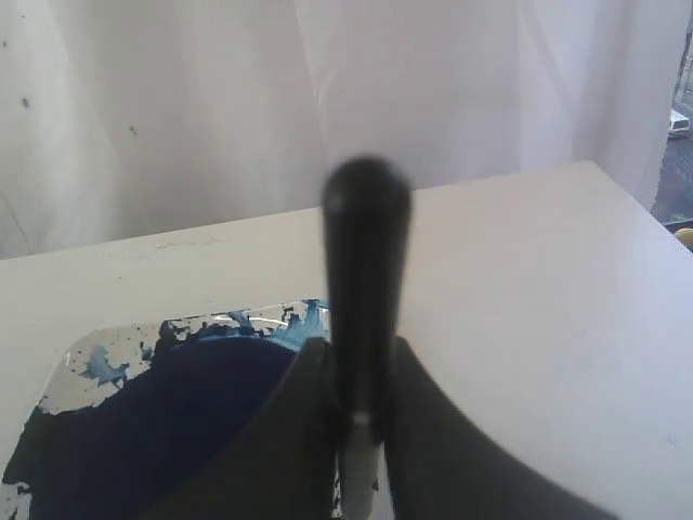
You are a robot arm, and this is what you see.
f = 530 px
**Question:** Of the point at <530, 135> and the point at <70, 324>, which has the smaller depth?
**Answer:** the point at <70, 324>

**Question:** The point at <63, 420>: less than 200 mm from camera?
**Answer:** no

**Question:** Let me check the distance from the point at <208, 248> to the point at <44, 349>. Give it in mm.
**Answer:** around 178 mm

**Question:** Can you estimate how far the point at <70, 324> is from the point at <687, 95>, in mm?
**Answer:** around 2592 mm

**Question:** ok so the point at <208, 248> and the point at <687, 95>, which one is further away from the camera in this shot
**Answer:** the point at <687, 95>

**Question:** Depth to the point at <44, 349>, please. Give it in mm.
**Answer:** around 481 mm

